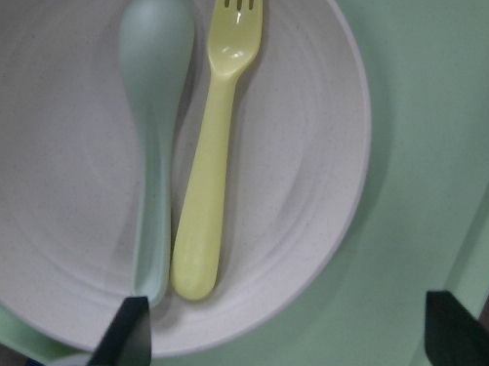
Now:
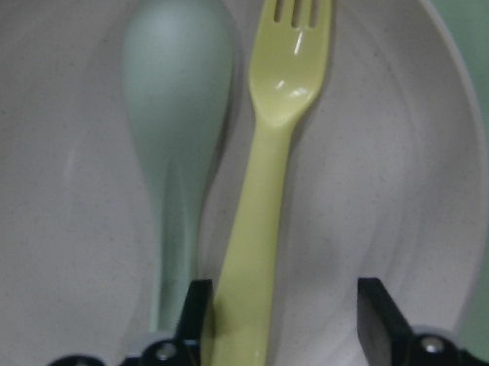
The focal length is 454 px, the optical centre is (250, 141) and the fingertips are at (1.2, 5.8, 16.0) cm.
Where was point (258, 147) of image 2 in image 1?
[212, 93]
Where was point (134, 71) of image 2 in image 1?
[126, 44]
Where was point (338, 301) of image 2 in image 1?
[276, 212]
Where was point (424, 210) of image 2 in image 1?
[336, 140]
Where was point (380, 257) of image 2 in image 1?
[306, 178]
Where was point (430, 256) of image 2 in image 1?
[341, 174]
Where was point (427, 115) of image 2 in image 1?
[334, 69]
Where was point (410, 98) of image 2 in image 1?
[323, 57]
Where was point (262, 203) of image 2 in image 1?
[214, 134]
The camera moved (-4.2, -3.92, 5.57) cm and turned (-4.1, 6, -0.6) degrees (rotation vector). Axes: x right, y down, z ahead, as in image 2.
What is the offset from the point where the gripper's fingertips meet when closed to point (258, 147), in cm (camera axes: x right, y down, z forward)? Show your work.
Match in image 1: (212, 93)
Lens distortion: small
Corrected for the turn = (212, 93) rotated by (4.1, -6, 0.6) degrees = (164, 58)
Disparity in x = 164 - 258 = -94 px
Pixels from centre = 164 - 250 = -86 px
Depth = (focal length * move right - pixels from centre * move ahead) / disparity = (454 * (-4.2) - (-86) * 5.57) / (-94) = (-1906.8 - (-479.02)) / (-94) = -1427.78 / (-94) = 15.2 cm
Right of the camera = (x - centre x) * depth / focal length = (258 - 250) * 15.2 / 454 = 0.3 cm
Down from the camera = (y - centre y) * depth / focal length = (147 - 141) * 15.2 / 454 = 0.2 cm
From the fingertips = (right, down, depth) - fingertips = (0.3, 0.2, 15.2) - (1.2, 5.8, 16.0) = (-0.9, -5.6, -0.8) cm
Is that point where the fingertips would close? no
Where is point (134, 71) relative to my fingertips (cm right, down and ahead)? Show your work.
Match in image 1: (126, 44)
Lens distortion: small
Corrected for the turn = (126, 44) rotated by (4.1, -6, 0.6) degrees = (72, 4)
Disparity in y = 4 - 71 = -67 px
Pixels from centre = 4 - 141 = -137 px
Depth = (focal length * move down - pixels from centre * move ahead) / disparity = (454 * (-3.92) - (-137) * 5.57) / (-67) = (-1779.68 - (-763.09)) / (-67) = -1016.59 / (-67) = 15.2 cm
Right of the camera = (x - centre x) * depth / focal length = (134 - 250) * 15.2 / 454 = -3.9 cm
Down from the camera = (y - centre y) * depth / focal length = (71 - 141) * 15.2 / 454 = -2.3 cm
From the fingertips = (right, down, depth) - fingertips = (-3.9, -2.3, 15.2) - (1.2, 5.8, 16.0) = (-5.1, -8.1, -0.8) cm
Is that point where the fingertips would close? no
